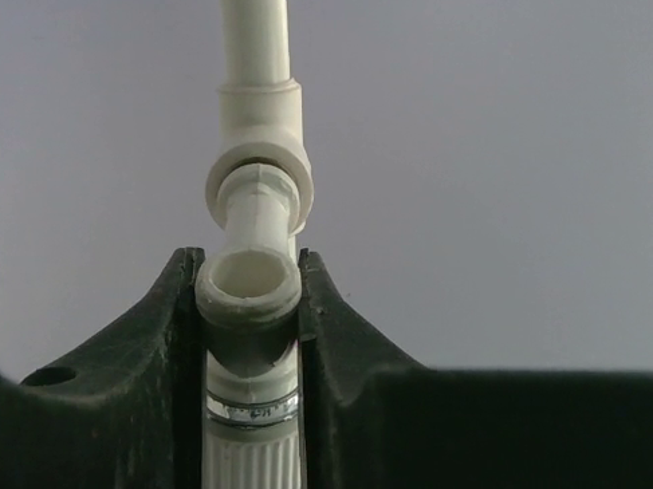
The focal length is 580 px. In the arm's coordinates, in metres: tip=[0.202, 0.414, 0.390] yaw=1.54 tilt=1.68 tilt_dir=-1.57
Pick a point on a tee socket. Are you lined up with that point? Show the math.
Tee socket: at (259, 148)
Spot straight below the gripper: left of the image
Gap right in the image ≈ -0.057 m (measured parallel to the ground, though from here the point appears right of the landing spot)
Gap up in the image ≈ 0.016 m
Image right, in the arm's axes = (cos(yaw), sin(yaw)) = (cos(1.54), sin(1.54)) = (0.031, 1.000)
Image up, in the arm's axes = (-sin(yaw), cos(yaw)) = (-1.000, 0.031)
Move = gap right × image right + gap up × image up = -0.057 × (0.031, 1.000) + 0.016 × (-1.000, 0.031) = (-0.018, -0.057) m
New position = tip + move = (0.202, 0.414) + (-0.018, -0.057) = (0.184, 0.357) m
Distance to move = √((-0.018)² + (-0.057)²) = 0.060 m
Lined up (within 0.02 m)? 0.060 ≥ 0.02, so no
